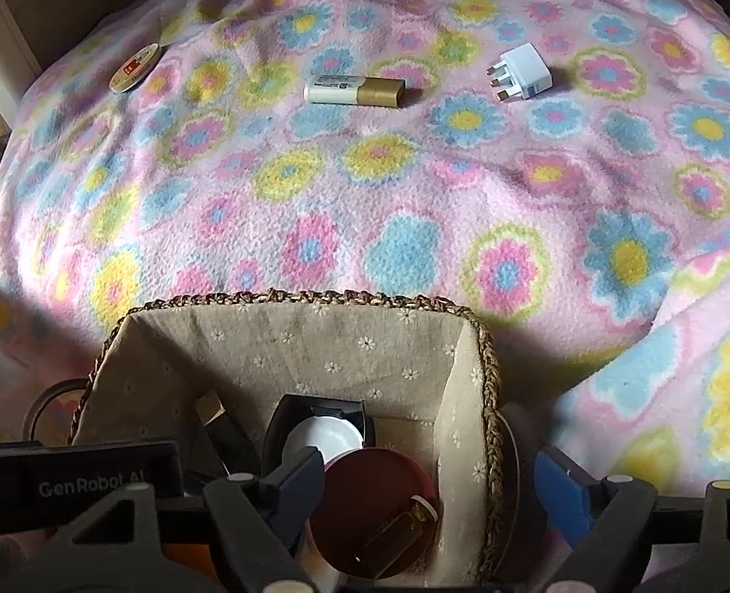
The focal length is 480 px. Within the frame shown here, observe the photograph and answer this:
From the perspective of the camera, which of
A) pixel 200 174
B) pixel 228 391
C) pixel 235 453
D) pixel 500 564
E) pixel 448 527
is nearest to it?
pixel 500 564

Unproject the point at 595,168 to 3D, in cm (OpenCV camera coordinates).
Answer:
(14.2, -8.4, 27.1)

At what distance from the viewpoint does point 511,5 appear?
0.407 m

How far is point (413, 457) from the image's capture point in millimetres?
278

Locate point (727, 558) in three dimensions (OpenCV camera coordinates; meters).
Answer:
(0.052, 0.038, 0.047)

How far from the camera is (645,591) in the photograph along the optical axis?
4.6 centimetres

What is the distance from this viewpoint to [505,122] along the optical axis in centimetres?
33.8

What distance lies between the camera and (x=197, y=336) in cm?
28.0

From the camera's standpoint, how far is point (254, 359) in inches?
11.28

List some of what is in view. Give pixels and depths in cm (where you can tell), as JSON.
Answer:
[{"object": "white disc", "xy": [319, 434]}, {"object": "pink flowered blanket", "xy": [419, 201], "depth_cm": 28.5}, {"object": "white plug", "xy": [519, 72], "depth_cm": 33.4}, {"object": "dark red round tin", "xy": [374, 511], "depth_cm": 24.1}]

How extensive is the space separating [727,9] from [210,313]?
90.9 cm

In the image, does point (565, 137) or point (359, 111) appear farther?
point (359, 111)

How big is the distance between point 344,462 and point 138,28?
60.6 centimetres

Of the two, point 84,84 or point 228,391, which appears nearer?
point 228,391

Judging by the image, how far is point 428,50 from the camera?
1.332ft

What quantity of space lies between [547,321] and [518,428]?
0.214ft

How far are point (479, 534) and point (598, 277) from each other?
14.4cm

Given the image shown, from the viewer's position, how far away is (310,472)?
0.122 m
